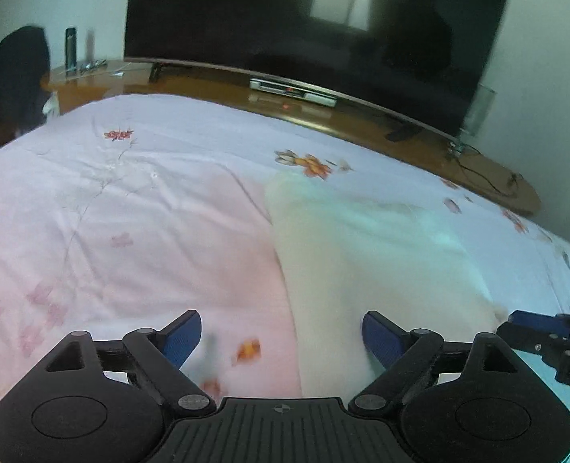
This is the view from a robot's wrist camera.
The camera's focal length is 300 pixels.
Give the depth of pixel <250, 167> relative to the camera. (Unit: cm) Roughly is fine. 33 cm
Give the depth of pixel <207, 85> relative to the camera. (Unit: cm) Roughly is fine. 89 cm
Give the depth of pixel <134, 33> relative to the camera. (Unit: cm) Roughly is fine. 82 cm
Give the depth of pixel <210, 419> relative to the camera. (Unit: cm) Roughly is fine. 5 cm
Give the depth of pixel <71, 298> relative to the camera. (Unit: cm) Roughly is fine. 16 cm
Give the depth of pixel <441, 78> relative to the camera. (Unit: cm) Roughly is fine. 72 cm
